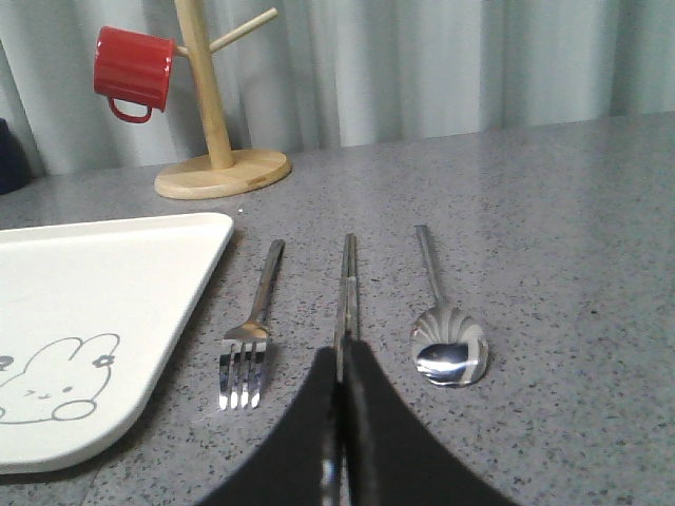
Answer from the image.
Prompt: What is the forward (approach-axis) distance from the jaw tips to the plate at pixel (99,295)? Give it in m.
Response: 0.219 m

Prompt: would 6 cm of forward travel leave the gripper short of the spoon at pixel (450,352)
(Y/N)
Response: Y

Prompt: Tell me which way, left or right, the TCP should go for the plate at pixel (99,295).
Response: Left

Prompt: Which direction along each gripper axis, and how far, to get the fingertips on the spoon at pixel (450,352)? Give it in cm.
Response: 5.2 cm right, then 6.7 cm down, then 11.7 cm forward

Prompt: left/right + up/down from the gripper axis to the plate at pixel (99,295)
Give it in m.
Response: 0.163 m left, then 0.088 m down

